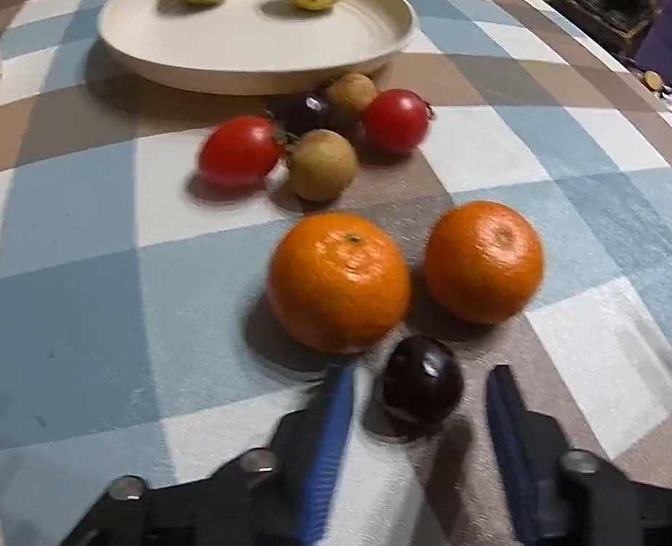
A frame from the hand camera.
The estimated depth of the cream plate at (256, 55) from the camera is 25.4 cm.
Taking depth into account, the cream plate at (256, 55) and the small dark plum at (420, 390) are 22.6 cm apart.
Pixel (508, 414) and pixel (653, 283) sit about 15.3 cm from each other.
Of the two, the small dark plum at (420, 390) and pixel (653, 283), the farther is pixel (653, 283).
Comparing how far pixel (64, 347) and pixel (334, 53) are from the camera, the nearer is pixel (64, 347).
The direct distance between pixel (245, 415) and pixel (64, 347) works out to 7.4 cm.
